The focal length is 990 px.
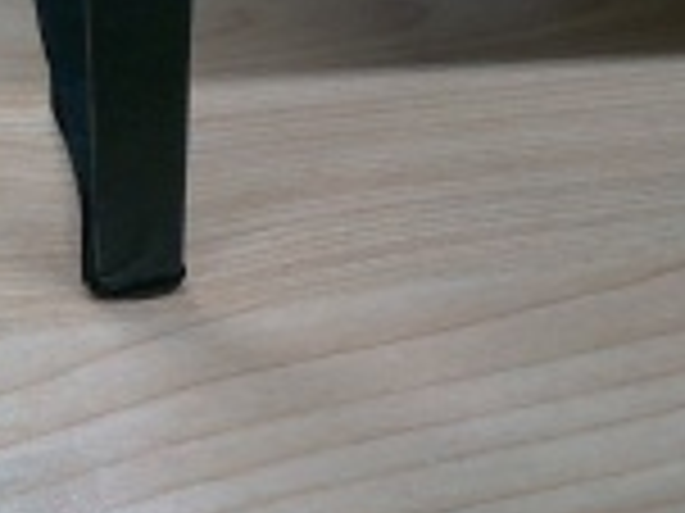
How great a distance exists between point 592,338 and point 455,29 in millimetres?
129

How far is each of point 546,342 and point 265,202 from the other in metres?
0.069

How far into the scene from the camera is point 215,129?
0.244 metres

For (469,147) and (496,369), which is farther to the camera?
(469,147)

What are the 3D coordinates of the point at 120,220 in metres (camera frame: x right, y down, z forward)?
(-0.042, -0.007, 0.181)

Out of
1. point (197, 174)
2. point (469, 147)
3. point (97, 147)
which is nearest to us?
point (97, 147)

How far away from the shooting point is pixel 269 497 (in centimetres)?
16.2

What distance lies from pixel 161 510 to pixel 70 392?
30mm

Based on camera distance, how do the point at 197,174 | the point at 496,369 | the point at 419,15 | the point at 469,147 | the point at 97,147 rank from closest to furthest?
1. the point at 97,147
2. the point at 496,369
3. the point at 197,174
4. the point at 469,147
5. the point at 419,15

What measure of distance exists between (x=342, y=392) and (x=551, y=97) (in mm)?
128

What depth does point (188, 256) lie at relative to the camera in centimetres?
20.6

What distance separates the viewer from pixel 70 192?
217 millimetres

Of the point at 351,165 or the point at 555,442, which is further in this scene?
the point at 351,165

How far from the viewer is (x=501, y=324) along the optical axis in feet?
0.667

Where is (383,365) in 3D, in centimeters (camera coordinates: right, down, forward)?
(0.7, 2.1, 18.9)

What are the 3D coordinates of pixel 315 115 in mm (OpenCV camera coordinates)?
(-8, -36, 254)

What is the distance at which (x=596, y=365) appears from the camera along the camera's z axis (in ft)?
0.649

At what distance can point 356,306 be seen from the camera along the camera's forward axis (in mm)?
201

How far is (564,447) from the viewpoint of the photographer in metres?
0.180

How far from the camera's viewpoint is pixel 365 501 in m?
0.164

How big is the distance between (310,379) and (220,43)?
0.127 m

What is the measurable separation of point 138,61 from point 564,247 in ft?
0.356

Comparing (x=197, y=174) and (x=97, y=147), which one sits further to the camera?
(x=197, y=174)
